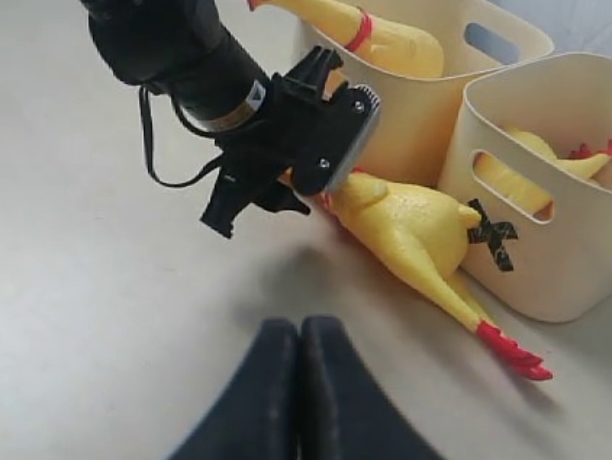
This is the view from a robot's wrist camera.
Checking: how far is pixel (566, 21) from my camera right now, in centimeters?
90.6 centimeters
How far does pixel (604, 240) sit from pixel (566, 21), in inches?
18.9 inches
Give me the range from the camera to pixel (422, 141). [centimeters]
62.7 centimeters
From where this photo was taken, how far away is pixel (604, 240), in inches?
20.8 inches
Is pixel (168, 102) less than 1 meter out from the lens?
yes
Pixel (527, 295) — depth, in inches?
22.8 inches
